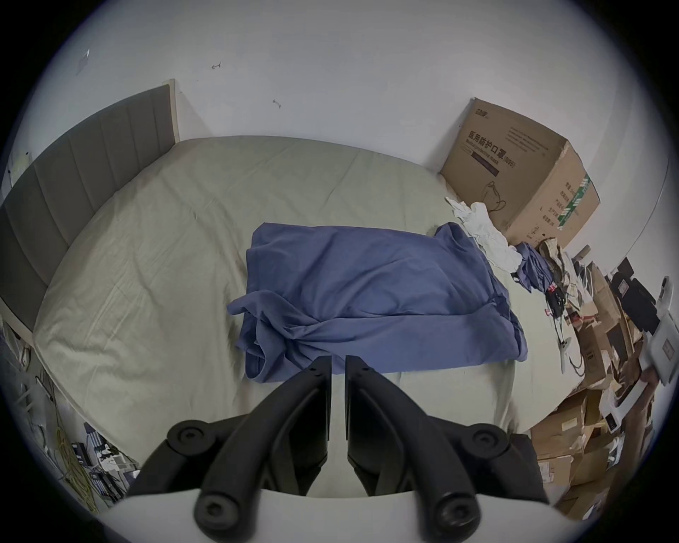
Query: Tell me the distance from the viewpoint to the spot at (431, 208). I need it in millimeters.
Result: 620 mm
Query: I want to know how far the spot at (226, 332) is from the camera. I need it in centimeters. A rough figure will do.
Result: 26 cm
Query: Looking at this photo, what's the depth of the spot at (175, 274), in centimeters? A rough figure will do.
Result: 29 cm
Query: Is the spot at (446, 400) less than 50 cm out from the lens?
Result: Yes
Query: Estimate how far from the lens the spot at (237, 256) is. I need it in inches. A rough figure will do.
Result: 13 in
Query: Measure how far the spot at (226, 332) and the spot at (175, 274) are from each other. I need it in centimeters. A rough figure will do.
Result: 16 cm
